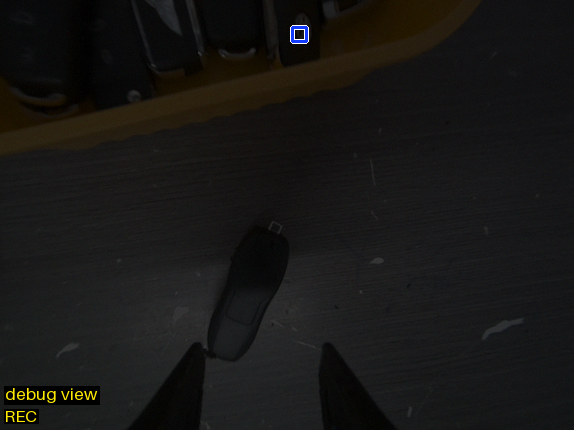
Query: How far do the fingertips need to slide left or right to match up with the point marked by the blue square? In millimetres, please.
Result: 14 millimetres right.
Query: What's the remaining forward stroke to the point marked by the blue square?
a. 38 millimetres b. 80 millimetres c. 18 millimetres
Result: b
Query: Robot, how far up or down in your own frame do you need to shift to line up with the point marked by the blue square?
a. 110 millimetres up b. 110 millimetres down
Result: a
